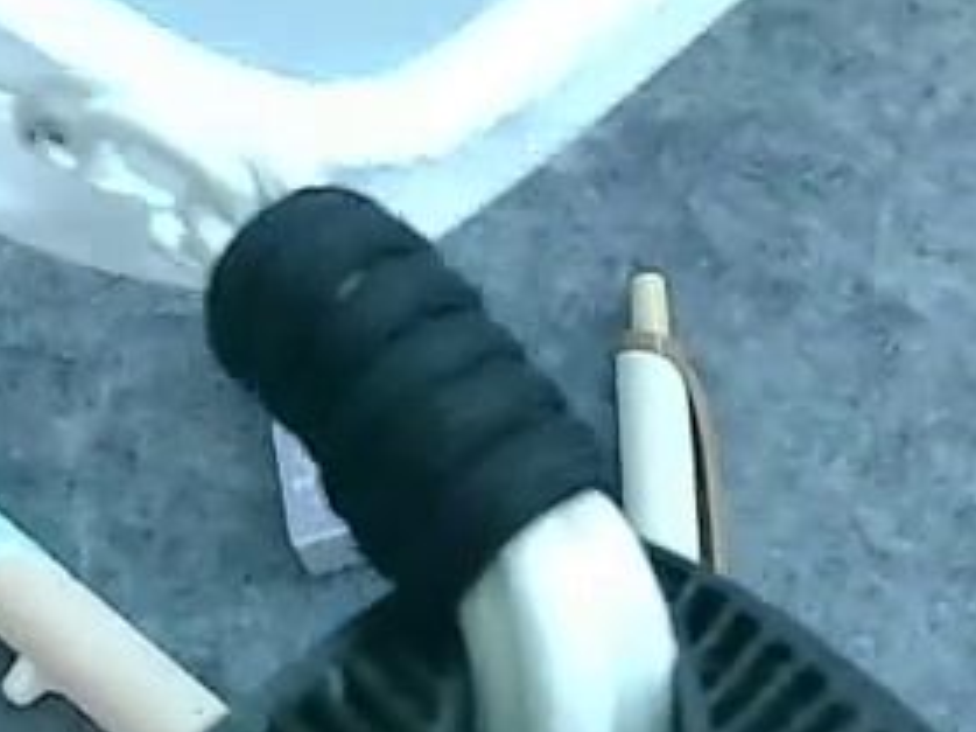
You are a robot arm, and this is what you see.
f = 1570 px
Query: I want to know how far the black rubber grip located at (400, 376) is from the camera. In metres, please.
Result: 0.109
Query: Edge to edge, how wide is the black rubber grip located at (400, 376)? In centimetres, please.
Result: 1.6
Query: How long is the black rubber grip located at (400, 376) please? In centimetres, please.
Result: 2.9
